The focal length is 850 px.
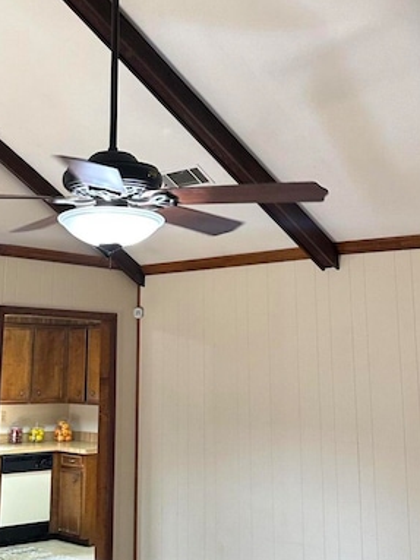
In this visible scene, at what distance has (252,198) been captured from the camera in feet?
8.88

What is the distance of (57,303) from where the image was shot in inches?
236

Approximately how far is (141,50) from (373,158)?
129 cm

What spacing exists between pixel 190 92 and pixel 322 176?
0.87m

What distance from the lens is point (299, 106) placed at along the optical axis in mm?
4031

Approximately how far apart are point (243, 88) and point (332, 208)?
3.73ft

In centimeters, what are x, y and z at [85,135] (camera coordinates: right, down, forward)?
(-71, -83, 475)

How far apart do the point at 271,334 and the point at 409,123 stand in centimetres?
207

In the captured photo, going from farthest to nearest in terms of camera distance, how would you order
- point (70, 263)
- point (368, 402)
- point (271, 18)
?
point (70, 263) → point (368, 402) → point (271, 18)

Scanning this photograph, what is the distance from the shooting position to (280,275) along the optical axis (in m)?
5.59

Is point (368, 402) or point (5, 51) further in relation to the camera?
point (368, 402)

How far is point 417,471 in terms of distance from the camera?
4.87 meters

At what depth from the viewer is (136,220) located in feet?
8.51

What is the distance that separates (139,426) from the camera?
644 cm

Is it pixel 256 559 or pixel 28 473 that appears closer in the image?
pixel 256 559

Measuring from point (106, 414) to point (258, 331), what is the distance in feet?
4.50

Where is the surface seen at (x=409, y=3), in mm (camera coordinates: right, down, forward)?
(777, -1082, 3274)

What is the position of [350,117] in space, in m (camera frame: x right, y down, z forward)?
(0.67, -0.78, 4.02)

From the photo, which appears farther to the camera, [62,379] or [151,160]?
[62,379]

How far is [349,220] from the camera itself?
4968mm

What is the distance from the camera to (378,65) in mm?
3637

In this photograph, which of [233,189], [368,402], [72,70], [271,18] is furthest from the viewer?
[368,402]

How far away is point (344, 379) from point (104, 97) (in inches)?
87.8
